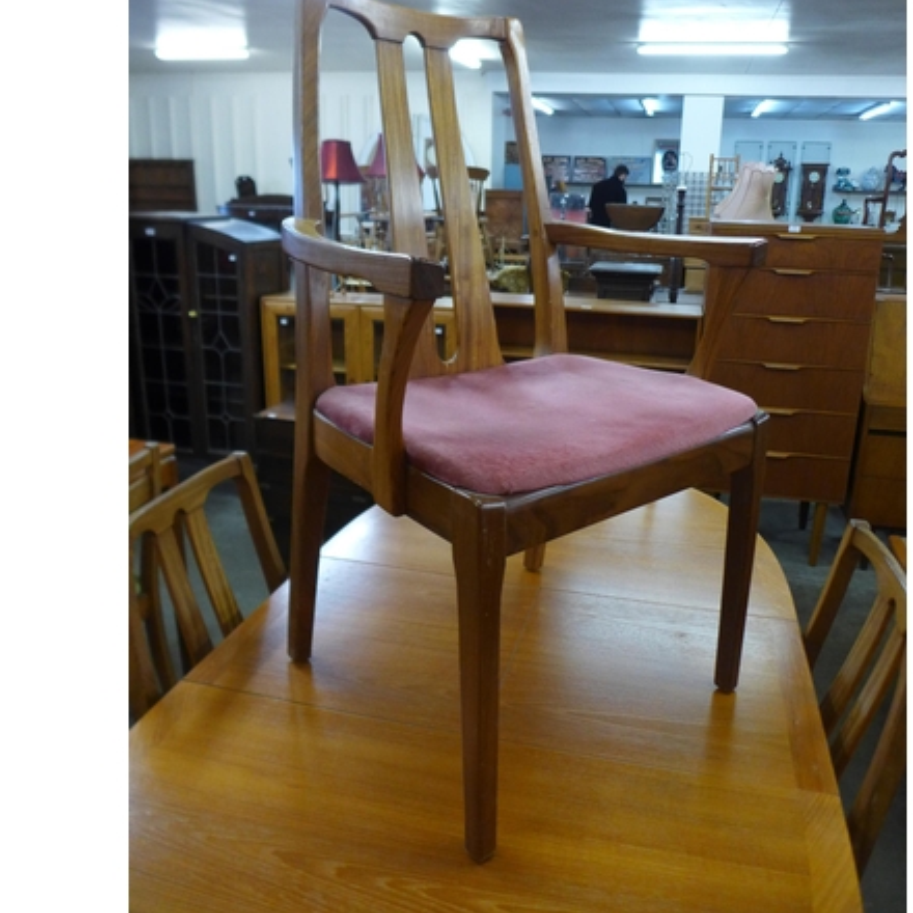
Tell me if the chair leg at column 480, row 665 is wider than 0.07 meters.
no

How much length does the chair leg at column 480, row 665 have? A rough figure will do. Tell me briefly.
It's about 0.4 meters long.

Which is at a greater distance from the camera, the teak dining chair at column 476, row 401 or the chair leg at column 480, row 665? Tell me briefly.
The more distant is the teak dining chair.

